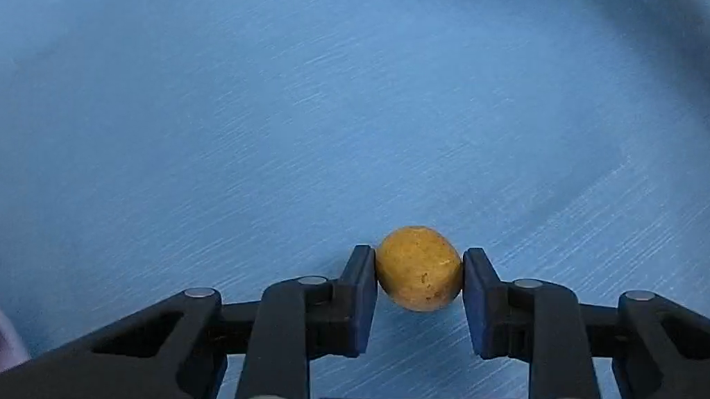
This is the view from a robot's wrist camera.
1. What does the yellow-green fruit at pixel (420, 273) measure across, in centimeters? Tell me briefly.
The span of the yellow-green fruit at pixel (420, 273) from edge to edge is 2.7cm.
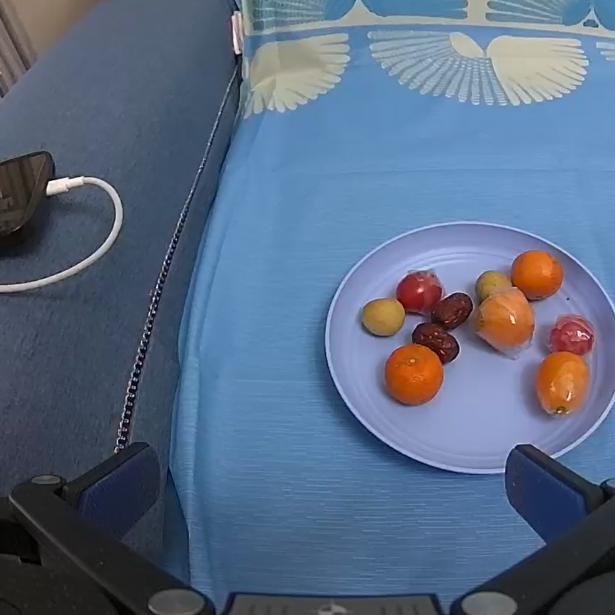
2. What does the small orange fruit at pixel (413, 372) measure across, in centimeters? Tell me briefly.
The span of the small orange fruit at pixel (413, 372) from edge to edge is 3.7cm.
